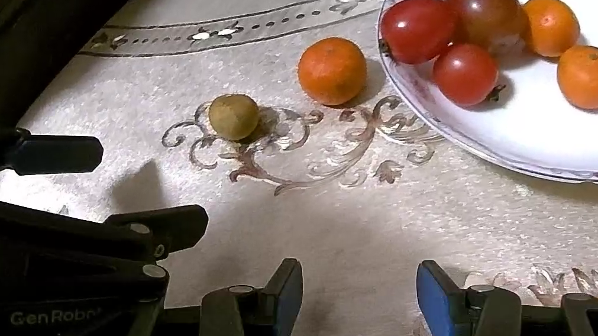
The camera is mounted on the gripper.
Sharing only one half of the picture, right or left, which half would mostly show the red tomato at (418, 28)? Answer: Right
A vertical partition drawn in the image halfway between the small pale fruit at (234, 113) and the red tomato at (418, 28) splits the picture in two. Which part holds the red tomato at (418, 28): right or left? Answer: Right
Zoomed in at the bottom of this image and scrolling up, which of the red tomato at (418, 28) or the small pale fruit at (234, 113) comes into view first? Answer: The small pale fruit
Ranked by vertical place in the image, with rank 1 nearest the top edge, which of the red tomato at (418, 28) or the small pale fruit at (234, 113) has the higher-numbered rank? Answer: The small pale fruit
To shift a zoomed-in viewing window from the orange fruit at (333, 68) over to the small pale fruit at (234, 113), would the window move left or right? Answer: Left
